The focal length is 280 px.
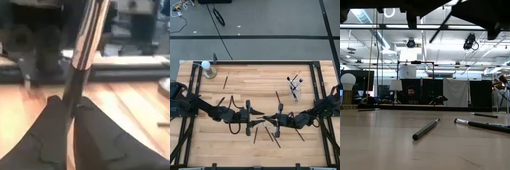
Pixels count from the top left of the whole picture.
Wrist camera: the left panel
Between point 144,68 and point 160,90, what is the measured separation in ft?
0.34

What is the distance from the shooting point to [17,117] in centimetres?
46.8

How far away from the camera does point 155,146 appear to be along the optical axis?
451 millimetres

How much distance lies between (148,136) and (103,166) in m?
0.42

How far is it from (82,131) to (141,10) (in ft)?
0.40

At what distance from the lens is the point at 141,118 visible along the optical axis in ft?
1.73

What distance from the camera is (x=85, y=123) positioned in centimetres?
8.4

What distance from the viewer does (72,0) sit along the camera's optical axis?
5.51 inches

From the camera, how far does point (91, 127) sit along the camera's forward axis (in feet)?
0.26

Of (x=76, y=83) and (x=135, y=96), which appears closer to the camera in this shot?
(x=76, y=83)

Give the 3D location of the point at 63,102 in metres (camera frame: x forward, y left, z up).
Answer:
(0.100, 0.008, -0.006)

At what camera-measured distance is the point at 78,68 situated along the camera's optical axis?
99 mm

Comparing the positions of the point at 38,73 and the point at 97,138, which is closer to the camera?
the point at 97,138

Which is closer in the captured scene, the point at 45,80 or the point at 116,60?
the point at 45,80

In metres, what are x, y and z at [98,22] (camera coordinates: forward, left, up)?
(0.092, -0.004, 0.021)

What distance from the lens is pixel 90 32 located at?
3.69 inches

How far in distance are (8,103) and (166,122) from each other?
11.16 inches

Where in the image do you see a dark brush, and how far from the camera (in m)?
(90,18), 0.092 m
